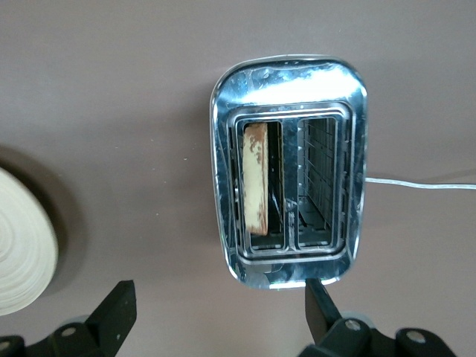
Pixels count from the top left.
Prompt: The toast at (256, 179): left or right of the hand? Tell me briefly.
Response: Right!

Prompt: Is my end effector aligned on the toaster at (290, 89) inside 2 inches?
Response: no

Prompt: Give the along-axis distance from the fingertip plane to the toast at (256, 179). Tell me briefly.
Response: 4.8 inches forward.

Prompt: For alignment with the toast at (256, 179), how much vertical motion in the tool frame does the gripper need? Tell me briefly.
Response: Looks like 1.8 inches up.

Prompt: Moving forward 2 inches along where it's aimed, does the hand stay short of the toaster at (290, 89)?
Response: yes

